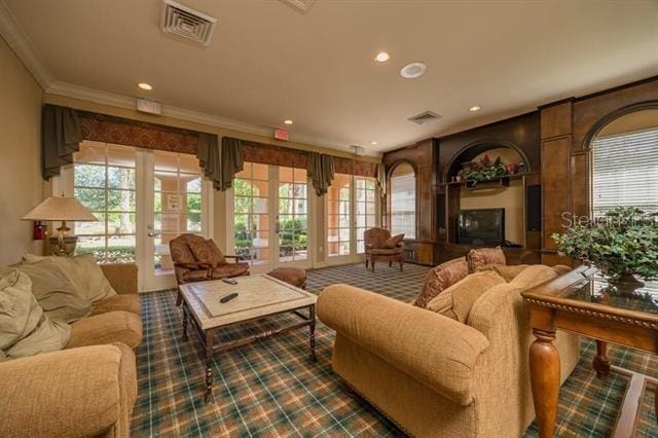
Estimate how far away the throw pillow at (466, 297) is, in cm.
119.8
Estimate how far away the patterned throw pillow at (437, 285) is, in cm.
141.6
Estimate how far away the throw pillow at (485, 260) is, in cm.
175.5
